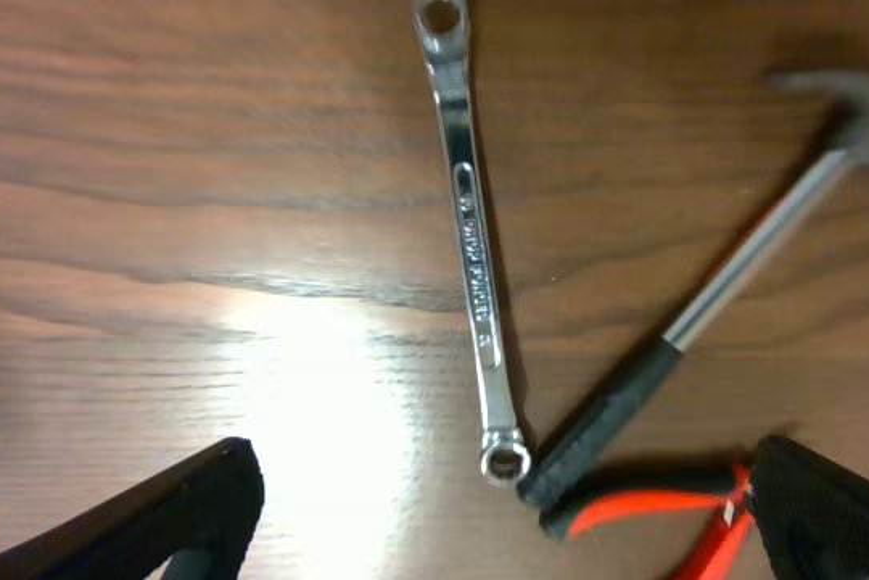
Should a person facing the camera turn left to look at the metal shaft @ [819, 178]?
Yes.
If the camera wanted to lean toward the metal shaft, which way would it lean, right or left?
Right.
